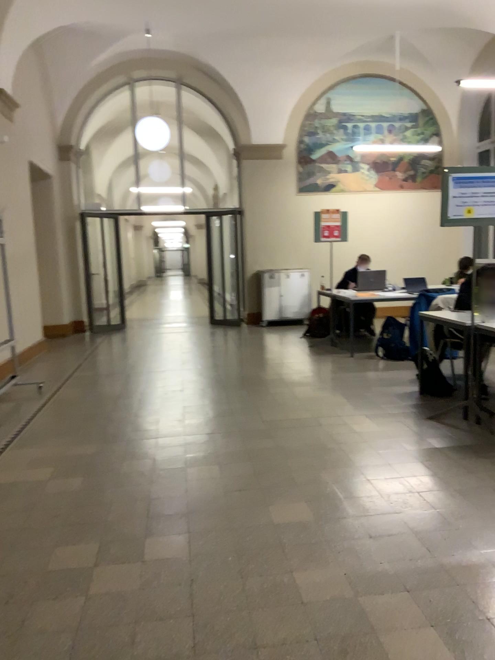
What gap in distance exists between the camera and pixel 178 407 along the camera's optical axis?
453 centimetres

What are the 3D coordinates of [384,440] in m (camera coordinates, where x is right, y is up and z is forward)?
(0.91, -0.78, 3.64)

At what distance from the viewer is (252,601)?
6.57 feet

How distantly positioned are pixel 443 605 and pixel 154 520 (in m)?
1.34

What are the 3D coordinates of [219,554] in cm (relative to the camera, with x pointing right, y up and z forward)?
(-12, -98, 233)

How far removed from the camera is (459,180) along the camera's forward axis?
3789 mm

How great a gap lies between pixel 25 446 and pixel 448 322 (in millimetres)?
3237

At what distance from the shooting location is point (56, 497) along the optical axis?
295cm

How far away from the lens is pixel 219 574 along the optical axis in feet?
7.15

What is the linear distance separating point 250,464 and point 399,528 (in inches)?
42.0

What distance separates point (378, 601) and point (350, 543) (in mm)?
392

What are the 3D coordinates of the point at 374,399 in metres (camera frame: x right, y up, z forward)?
(1.07, -0.64, 4.61)

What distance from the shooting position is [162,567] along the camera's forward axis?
2.25 m

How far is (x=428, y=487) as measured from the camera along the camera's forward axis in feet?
9.56

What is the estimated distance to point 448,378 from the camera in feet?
15.2

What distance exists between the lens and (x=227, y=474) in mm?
3170

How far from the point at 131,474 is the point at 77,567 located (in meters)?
0.94
